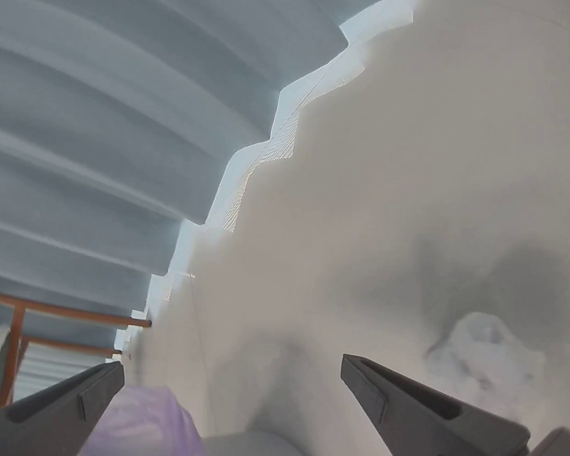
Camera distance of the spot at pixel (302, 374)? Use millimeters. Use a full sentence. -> Seen from the camera, the spot at pixel (302, 374) lies at a depth of 267 millimeters.
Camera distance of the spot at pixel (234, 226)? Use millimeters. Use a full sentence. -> Seen from the camera, the spot at pixel (234, 226) lies at a depth of 483 millimeters.
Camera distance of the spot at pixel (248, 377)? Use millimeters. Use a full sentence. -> Seen from the camera, the spot at pixel (248, 377) lies at a depth of 315 millimeters.
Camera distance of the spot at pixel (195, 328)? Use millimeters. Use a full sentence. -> Seen from the camera, the spot at pixel (195, 328) lies at a depth of 448 millimeters.
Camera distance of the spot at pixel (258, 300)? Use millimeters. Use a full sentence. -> Seen from the camera, the spot at pixel (258, 300) lies at a depth of 363 millimeters.
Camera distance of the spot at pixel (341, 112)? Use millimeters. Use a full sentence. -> Seen from the camera, the spot at pixel (341, 112) lies at a depth of 386 millimeters.
